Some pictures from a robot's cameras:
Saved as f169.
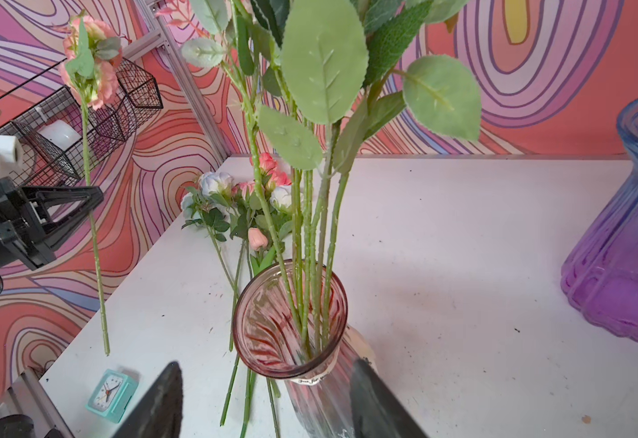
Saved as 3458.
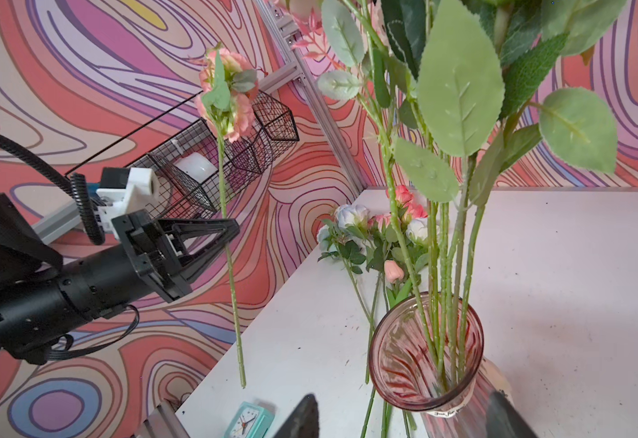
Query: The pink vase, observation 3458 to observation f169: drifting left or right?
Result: left
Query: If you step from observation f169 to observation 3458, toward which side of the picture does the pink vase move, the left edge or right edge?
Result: right edge
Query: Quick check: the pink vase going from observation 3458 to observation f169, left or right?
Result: left
